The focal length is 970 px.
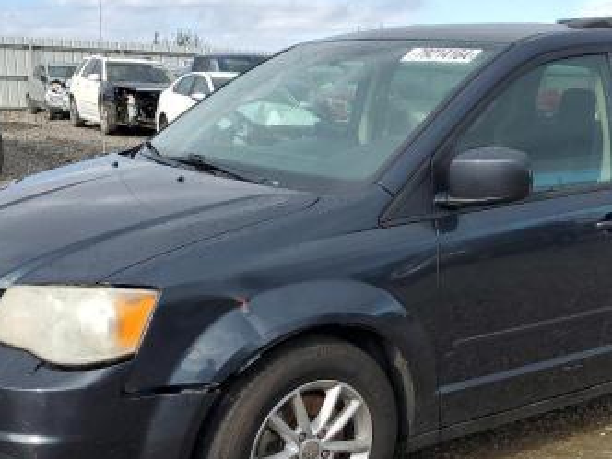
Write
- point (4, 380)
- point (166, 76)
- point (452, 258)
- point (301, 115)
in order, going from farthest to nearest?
1. point (166, 76)
2. point (301, 115)
3. point (452, 258)
4. point (4, 380)

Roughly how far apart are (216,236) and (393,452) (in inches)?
40.3

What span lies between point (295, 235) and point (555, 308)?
3.92 ft

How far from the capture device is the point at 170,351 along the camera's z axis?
2.87 m

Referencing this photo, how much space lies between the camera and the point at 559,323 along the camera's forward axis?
12.3ft

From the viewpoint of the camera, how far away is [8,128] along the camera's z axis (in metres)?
23.0

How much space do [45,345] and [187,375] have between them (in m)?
0.41

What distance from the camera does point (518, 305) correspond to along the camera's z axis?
3.59 m

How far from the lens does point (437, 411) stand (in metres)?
3.47

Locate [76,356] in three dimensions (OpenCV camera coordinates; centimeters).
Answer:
(-66, 37, 282)

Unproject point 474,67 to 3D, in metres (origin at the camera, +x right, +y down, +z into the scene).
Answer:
(0.65, -0.62, 3.70)

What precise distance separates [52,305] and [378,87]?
1.67 m

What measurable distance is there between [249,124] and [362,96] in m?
0.53

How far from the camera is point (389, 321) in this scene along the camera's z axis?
3235 millimetres

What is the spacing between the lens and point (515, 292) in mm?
3568

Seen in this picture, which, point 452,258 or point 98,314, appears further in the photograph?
point 452,258

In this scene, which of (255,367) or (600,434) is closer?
(255,367)

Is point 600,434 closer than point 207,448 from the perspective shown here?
No

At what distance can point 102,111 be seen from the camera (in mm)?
19933

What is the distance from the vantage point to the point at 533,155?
12.2 ft

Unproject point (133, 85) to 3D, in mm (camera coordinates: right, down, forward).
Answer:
(-3406, -2843, 19710)

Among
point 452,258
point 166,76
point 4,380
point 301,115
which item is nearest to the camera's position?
point 4,380

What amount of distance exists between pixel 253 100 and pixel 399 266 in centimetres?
144
